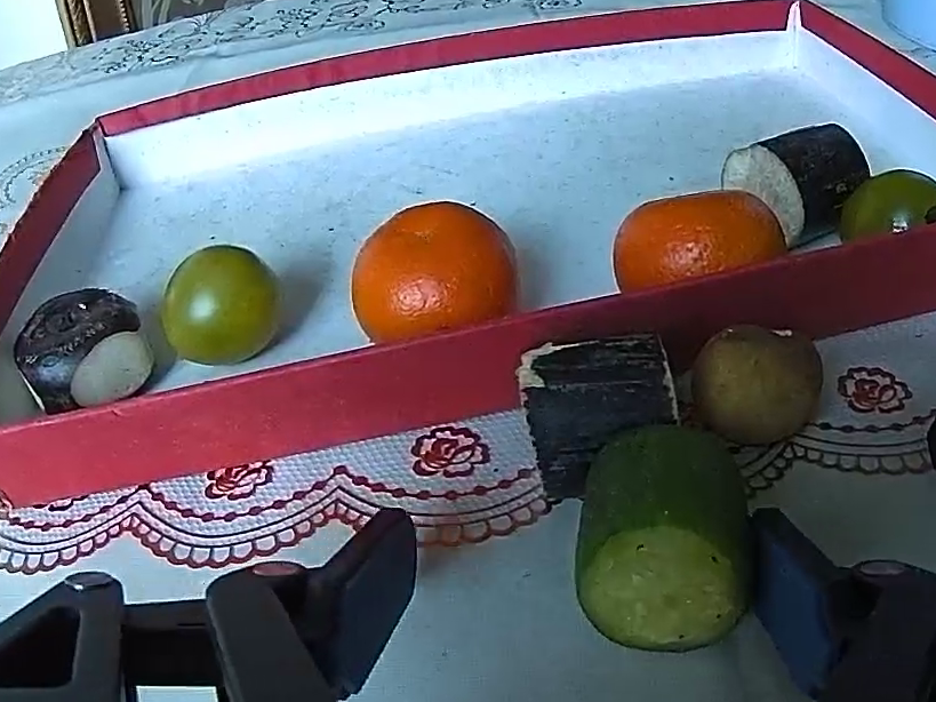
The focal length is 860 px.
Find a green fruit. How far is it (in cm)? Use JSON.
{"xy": [223, 300], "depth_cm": 21.4}
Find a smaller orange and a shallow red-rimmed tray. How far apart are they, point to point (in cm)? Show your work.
Smaller orange: pixel (439, 264), depth ≈ 20.6 cm
Shallow red-rimmed tray: pixel (553, 125), depth ≈ 33.7 cm
Gap in the image plane ≈ 6.9 cm
Depth gap = 33.7 - 20.6 = 13.1 cm
Total distance = √(gap in the image plane² + depth gap²) = √(6.9² + 13.1²) = 14.8 cm
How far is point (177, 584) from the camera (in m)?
0.169
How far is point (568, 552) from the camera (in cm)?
17.4
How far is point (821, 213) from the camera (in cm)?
23.9
